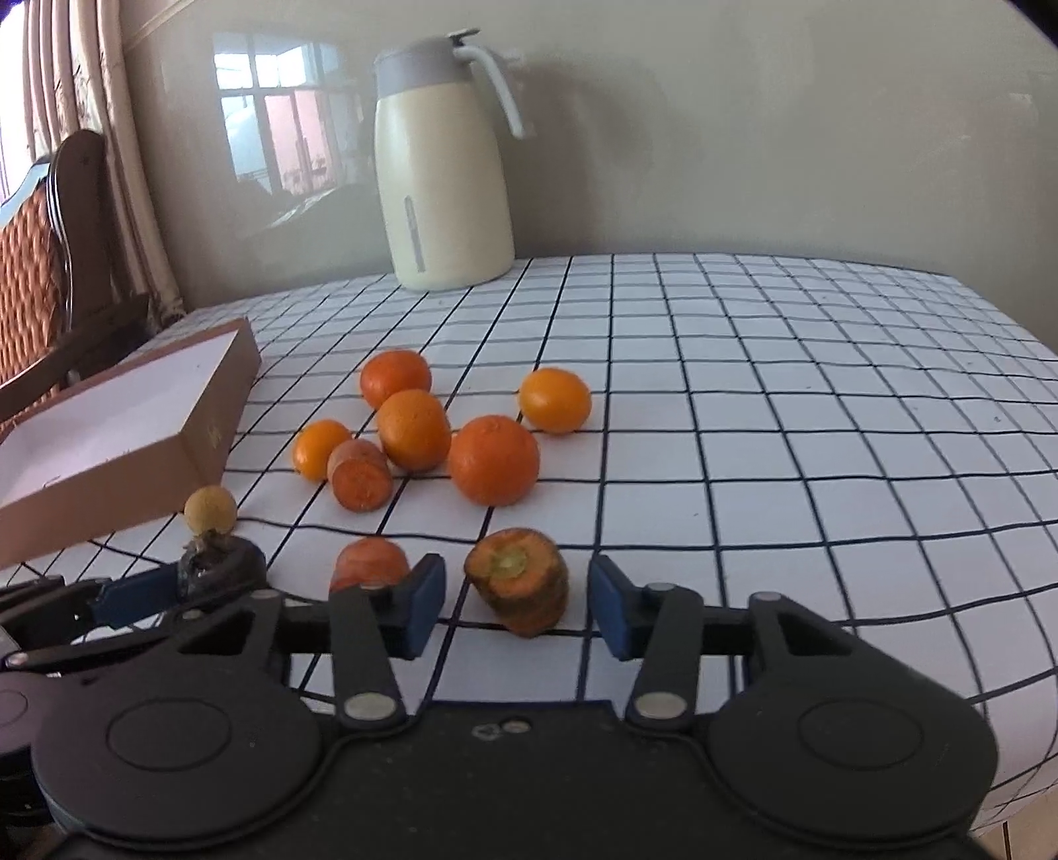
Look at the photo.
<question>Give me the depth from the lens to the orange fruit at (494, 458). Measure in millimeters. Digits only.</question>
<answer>199</answer>
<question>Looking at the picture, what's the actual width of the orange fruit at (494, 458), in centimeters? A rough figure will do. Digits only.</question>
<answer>4</answer>
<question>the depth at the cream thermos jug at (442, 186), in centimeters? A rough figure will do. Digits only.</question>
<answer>42</answer>
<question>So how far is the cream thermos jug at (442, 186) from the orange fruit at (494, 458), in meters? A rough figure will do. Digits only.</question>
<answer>0.34</answer>
